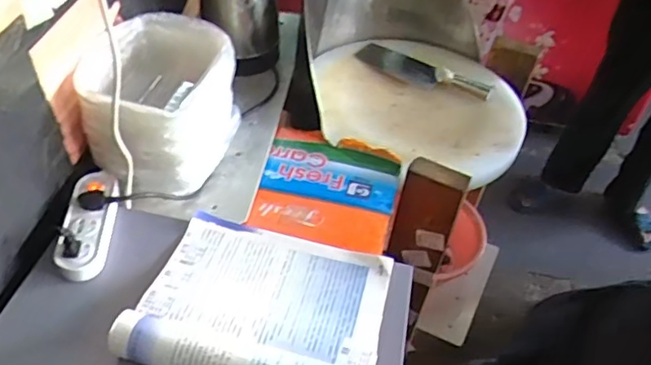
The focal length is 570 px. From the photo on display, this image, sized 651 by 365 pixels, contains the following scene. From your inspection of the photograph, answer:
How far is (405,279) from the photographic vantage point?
2.635 feet

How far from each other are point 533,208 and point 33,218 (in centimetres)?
195.1

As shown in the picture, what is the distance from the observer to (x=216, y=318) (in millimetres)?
705

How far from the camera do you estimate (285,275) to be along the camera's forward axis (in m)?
0.788

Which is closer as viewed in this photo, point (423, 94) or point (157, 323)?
point (157, 323)

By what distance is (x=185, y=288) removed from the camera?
0.745m

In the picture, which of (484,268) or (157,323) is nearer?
(157,323)

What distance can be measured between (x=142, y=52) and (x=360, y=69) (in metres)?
0.549

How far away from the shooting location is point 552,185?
7.702ft

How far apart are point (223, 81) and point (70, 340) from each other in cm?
47.7

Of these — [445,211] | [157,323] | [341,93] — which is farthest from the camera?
[341,93]

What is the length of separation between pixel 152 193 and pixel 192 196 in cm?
6.4

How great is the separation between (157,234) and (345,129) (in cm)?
47.7

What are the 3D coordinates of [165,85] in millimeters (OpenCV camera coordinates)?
(-277, -167, 991)

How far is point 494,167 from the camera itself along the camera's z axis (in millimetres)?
1169

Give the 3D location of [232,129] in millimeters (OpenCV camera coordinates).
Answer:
(-161, -93, 996)

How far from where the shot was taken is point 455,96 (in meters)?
1.313

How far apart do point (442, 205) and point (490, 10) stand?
1790mm

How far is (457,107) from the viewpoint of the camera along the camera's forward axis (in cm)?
127.6

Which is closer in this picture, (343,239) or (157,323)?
(157,323)

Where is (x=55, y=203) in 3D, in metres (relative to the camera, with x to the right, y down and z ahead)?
(-0.384, 0.030, 0.815)

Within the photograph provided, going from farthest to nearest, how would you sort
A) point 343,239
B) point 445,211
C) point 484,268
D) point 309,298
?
point 484,268 → point 445,211 → point 343,239 → point 309,298

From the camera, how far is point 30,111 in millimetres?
731
